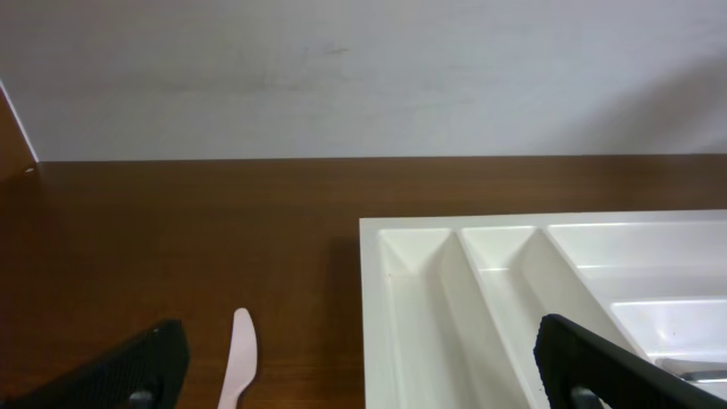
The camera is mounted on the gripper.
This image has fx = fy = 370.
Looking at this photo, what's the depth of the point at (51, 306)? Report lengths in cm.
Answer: 33.8
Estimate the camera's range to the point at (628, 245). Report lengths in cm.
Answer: 37.0
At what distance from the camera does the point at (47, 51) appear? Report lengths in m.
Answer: 0.540
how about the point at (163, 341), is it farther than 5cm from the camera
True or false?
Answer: True
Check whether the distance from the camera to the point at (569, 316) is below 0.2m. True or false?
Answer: False
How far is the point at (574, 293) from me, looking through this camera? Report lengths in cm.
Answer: 29.6
